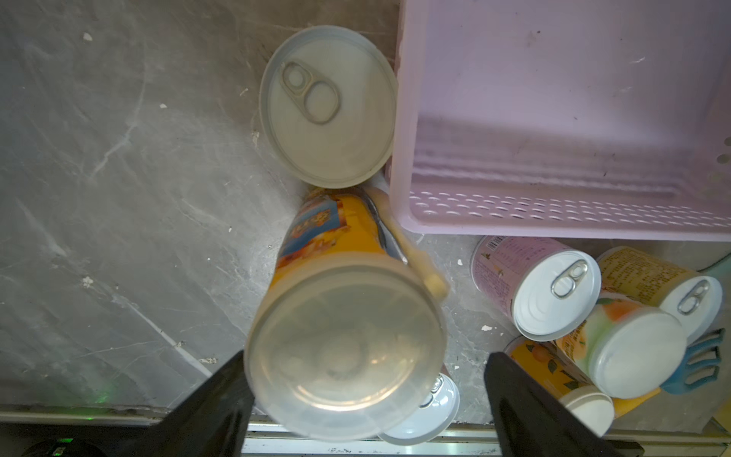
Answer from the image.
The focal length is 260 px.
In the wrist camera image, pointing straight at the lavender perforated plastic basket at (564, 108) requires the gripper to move up.
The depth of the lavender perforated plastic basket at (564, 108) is 0.219 m.
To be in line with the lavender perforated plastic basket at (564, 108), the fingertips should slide 0.170 m to the right.
